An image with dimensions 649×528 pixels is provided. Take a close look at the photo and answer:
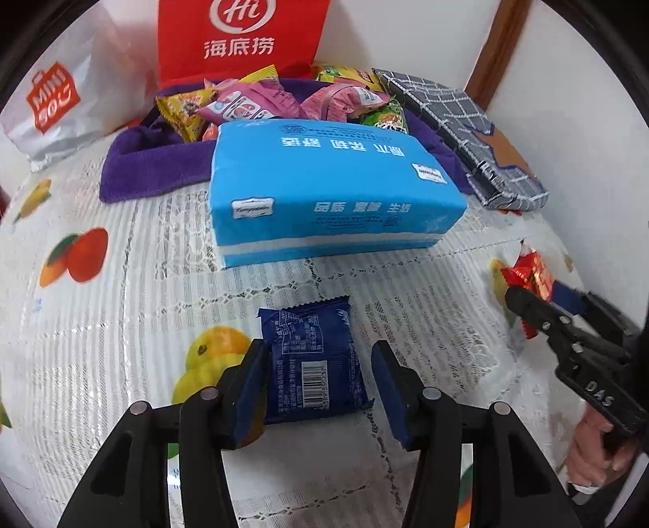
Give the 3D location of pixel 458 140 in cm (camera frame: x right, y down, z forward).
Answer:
(17.5, -17.9, 24.4)

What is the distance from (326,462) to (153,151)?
0.227 meters

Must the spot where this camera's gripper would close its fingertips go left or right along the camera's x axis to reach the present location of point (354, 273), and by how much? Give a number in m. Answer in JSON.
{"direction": "right", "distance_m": 0.022}

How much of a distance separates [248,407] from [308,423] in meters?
0.045

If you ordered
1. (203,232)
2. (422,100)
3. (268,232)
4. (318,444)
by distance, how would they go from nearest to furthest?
(318,444) → (268,232) → (203,232) → (422,100)

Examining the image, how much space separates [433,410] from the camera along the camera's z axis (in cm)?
6.2

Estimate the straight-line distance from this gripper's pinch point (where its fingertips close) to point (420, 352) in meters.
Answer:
0.061

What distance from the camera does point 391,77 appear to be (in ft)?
0.954

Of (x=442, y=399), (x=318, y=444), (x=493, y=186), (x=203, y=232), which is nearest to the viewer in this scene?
(x=442, y=399)

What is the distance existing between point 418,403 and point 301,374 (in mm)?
51

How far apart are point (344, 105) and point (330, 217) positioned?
0.578 ft

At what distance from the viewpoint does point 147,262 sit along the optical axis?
0.134 m

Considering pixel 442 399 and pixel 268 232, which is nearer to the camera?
pixel 442 399

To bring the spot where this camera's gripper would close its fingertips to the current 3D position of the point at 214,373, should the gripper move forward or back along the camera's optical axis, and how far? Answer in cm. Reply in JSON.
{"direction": "back", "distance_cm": 1.8}

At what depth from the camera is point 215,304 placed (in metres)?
0.131

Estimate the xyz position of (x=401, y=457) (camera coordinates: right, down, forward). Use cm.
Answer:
(4.3, 9.2, 10.2)

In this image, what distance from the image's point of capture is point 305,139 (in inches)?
4.92

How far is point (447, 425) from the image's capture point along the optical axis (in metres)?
0.055

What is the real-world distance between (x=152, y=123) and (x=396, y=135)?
0.802 feet

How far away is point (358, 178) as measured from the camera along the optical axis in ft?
0.392

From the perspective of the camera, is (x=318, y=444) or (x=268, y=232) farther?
(x=268, y=232)

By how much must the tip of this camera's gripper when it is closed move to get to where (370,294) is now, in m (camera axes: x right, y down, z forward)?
(0.031, -0.027, 0.023)

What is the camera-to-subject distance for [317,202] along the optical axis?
0.369 ft

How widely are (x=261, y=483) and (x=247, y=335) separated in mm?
78

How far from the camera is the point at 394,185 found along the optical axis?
124 mm

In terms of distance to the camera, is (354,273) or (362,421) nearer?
(362,421)

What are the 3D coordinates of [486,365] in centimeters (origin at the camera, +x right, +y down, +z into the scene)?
(11.5, 5.7, 13.8)
